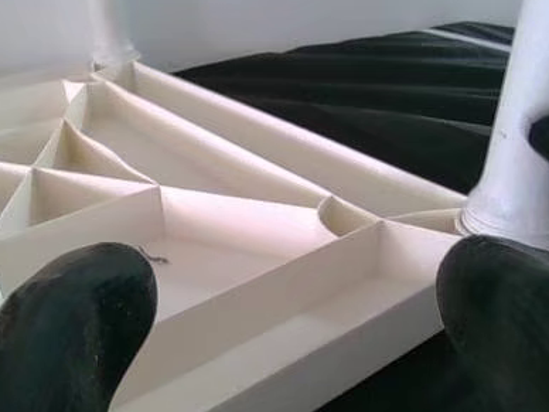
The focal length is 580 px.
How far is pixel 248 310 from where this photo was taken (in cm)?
22.6

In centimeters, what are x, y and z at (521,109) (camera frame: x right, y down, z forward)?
(10.2, -4.0, 24.6)

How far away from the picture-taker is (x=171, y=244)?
0.294 m

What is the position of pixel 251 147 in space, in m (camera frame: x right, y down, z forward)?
(-0.016, -0.038, 0.384)

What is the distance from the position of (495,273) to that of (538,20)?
0.186 metres

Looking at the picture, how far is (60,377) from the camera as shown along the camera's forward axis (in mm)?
65

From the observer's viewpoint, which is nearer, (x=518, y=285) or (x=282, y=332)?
(x=518, y=285)

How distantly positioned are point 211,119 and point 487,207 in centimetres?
22.0

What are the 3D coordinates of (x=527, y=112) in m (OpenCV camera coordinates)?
(0.104, -0.038, 0.245)

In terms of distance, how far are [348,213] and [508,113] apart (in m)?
0.080

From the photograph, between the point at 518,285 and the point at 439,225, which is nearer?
the point at 518,285

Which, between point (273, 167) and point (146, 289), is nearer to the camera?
point (146, 289)

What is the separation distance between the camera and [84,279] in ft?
0.258

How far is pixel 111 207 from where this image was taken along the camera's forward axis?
0.893ft

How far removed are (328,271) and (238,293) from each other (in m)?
0.045

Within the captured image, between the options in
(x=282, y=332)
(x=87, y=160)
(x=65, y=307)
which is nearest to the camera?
(x=65, y=307)

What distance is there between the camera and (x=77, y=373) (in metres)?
0.069

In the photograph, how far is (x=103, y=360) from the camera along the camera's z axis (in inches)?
3.10

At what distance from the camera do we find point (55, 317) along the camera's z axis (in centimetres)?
6.8

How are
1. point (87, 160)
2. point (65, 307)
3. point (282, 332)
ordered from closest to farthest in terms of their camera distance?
point (65, 307), point (282, 332), point (87, 160)

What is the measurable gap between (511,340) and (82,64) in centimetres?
52.2

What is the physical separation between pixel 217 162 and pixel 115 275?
0.897ft

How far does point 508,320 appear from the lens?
7.9 cm
